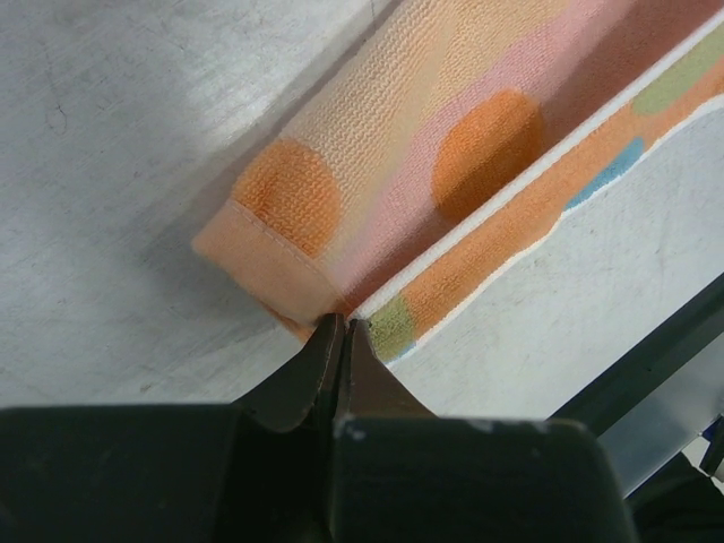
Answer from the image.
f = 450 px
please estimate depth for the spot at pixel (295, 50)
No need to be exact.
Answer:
The spot at pixel (295, 50) sits about 11 centimeters away.
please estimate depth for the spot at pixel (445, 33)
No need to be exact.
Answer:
The spot at pixel (445, 33) sits about 12 centimeters away.
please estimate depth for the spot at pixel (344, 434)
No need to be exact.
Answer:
The spot at pixel (344, 434) sits about 3 centimeters away.
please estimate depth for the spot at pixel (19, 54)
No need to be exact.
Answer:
The spot at pixel (19, 54) sits about 8 centimeters away.
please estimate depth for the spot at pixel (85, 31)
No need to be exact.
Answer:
The spot at pixel (85, 31) sits about 9 centimeters away.
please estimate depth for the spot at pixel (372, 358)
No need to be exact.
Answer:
The spot at pixel (372, 358) sits about 11 centimeters away.
